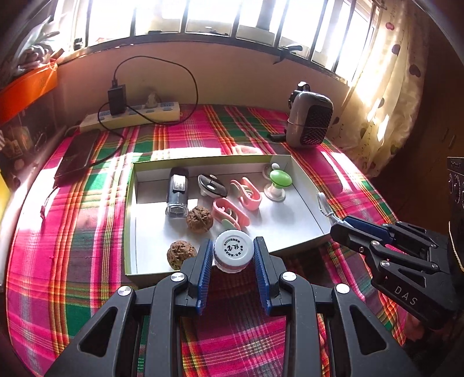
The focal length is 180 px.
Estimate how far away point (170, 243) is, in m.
0.179
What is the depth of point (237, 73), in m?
0.433
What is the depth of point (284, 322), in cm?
14.1
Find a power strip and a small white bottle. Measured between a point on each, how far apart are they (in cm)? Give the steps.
Power strip: pixel (166, 111), depth ≈ 35.2 cm
Small white bottle: pixel (234, 249), depth ≈ 11.3 cm
Offset in the image plane ≈ 27.1 cm
Depth offset = 35.2 - 11.3 = 23.9 cm
Straight-line distance = √(offset in the image plane² + depth offset²) = √(27.1² + 23.9²) = 36.1 cm
